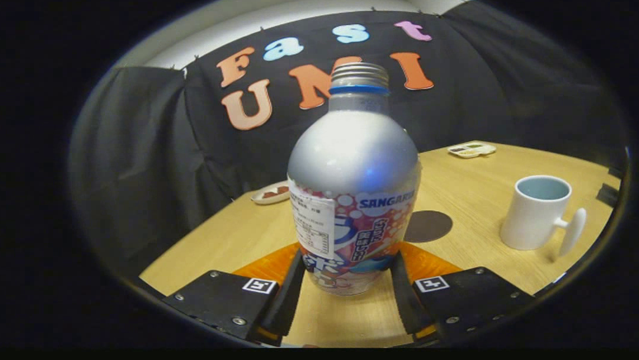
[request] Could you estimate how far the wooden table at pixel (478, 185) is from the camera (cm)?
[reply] Roughly 26.9 centimetres.
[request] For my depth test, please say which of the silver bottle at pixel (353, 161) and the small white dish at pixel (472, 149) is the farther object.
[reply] The small white dish.
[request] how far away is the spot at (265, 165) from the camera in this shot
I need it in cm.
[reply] Approximately 91.0 centimetres.
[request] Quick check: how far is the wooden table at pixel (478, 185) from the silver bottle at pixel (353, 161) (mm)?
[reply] I get 340 millimetres.
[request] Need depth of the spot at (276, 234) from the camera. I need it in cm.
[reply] 37.5 centimetres.
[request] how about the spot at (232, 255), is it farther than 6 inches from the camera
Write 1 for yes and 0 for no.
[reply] 1
